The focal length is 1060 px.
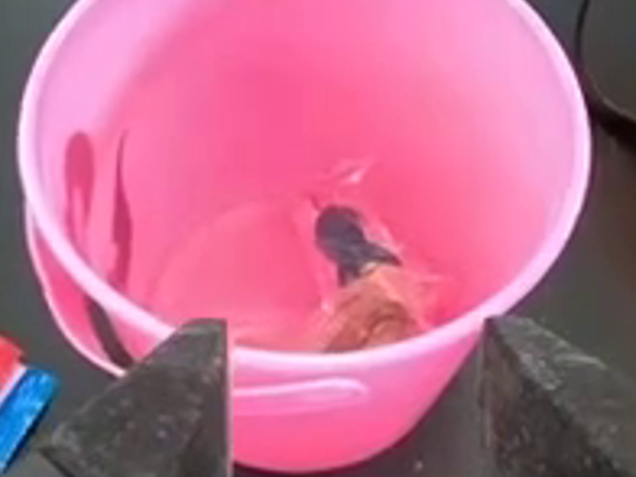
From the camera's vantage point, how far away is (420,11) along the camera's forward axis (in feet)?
1.040

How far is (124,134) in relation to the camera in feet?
1.057

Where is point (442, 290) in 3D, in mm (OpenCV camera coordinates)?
(41, 17, 356)

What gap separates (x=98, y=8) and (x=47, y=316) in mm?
124

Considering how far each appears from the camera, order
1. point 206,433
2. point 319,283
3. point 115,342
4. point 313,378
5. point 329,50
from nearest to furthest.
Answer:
point 206,433 → point 313,378 → point 115,342 → point 329,50 → point 319,283

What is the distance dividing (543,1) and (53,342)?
25.0 centimetres

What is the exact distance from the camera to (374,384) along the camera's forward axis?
24.6 centimetres

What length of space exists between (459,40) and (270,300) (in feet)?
0.371

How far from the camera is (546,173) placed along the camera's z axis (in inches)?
11.12

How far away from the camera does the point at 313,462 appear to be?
1.077 ft

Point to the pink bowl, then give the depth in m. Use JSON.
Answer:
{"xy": [303, 196], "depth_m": 0.382}

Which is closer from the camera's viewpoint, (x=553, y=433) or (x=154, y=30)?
(x=553, y=433)

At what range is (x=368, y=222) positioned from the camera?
0.374 m

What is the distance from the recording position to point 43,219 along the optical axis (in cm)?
24.5

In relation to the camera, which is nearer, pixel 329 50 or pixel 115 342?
pixel 115 342

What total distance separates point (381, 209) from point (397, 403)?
108 mm

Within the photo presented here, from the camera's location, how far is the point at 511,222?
1.002 ft

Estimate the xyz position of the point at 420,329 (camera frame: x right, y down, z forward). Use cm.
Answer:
(3.3, 2.9, 34.8)
